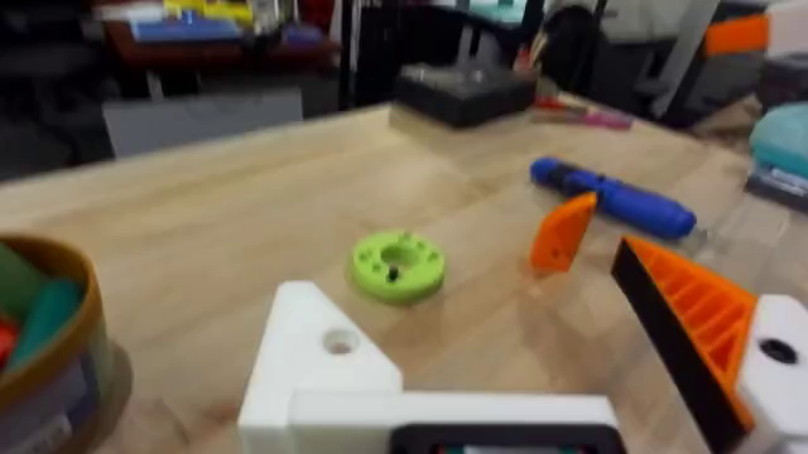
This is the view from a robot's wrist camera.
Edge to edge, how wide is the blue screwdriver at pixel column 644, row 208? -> 1.7 inches
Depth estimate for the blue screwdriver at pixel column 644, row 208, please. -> 21.3 inches
